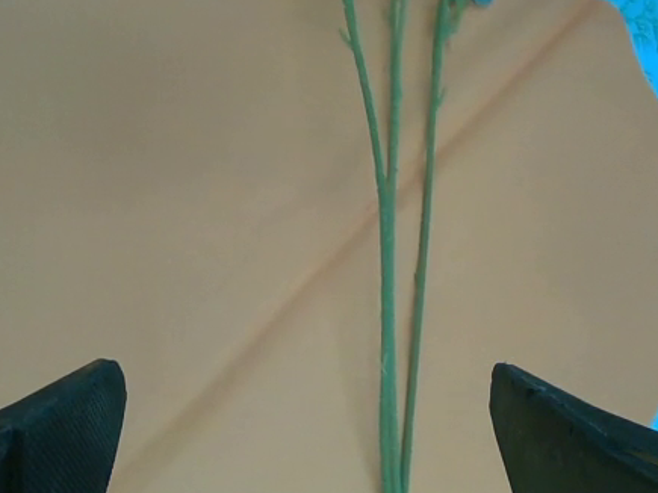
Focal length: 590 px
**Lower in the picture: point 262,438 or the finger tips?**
point 262,438

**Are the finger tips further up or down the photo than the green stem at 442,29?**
down

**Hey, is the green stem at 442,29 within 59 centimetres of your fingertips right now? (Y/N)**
Y

